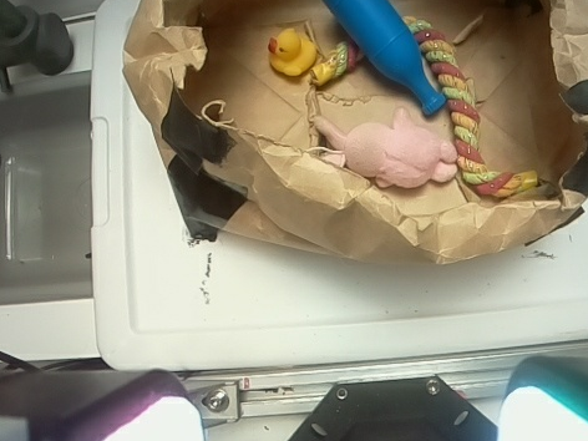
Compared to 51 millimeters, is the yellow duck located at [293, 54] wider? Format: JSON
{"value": false}
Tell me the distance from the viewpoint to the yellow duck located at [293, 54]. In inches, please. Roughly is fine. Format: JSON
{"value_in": 12}
